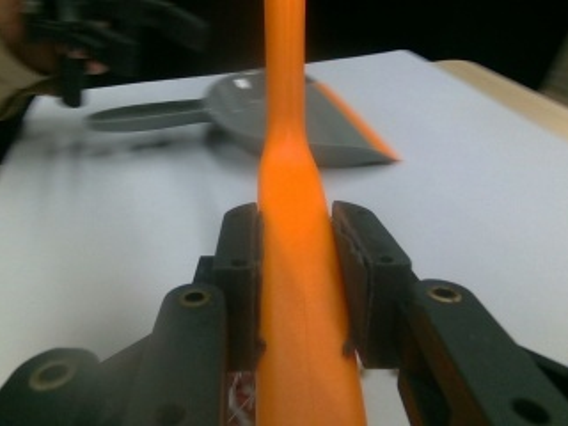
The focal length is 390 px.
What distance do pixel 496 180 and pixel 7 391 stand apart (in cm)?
33.4

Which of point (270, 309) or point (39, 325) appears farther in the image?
point (39, 325)

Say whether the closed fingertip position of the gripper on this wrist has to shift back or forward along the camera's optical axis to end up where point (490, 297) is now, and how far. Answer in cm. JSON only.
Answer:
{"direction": "forward", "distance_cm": 11.0}

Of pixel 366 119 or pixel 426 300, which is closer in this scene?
pixel 426 300

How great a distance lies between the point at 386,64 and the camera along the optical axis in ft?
1.700

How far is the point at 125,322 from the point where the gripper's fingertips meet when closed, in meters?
0.141

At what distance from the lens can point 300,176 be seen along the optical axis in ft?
0.371

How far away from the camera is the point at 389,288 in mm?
77

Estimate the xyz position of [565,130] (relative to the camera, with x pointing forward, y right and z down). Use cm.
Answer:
(40.7, 28.5, -8.4)

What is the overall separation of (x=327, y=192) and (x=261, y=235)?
0.687 feet

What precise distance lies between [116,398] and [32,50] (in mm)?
342

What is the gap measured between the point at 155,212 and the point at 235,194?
0.202 feet

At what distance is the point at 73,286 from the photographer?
0.226 m

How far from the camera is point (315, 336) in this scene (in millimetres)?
79

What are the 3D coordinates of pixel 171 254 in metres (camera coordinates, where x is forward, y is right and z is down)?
(0.248, -0.074, 0.027)

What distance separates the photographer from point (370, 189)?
0.994 ft

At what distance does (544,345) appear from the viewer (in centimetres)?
20.0

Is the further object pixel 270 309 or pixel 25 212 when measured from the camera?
pixel 25 212

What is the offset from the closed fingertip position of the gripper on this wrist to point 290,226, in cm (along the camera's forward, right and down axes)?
(-1.5, 0.0, -0.3)

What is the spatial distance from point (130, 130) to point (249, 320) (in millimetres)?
295

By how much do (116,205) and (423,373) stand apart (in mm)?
270

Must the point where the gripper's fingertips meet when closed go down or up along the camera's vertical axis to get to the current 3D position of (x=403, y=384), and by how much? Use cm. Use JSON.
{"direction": "down", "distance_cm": 2.6}

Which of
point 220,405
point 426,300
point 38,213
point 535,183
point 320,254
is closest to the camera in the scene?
point 220,405

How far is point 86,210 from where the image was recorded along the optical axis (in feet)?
0.931

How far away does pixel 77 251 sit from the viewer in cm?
25.0

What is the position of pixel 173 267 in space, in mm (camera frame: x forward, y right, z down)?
(239, -70, 34)

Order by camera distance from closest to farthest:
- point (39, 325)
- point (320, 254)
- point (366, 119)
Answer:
1. point (320, 254)
2. point (39, 325)
3. point (366, 119)
